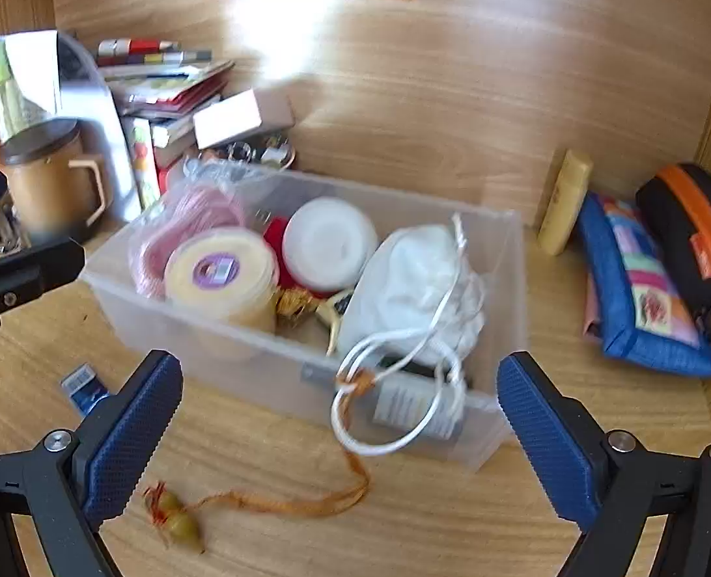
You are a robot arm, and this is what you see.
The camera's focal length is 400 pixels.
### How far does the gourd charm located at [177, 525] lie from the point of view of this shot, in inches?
Estimated at 6.4 inches.

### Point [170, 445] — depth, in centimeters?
About 20.9 centimeters from the camera.

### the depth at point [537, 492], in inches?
The depth is 7.8 inches.

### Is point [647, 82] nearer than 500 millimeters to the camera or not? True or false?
true

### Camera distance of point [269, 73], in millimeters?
About 360 millimeters.

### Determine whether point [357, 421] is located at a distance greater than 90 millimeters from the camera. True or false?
true

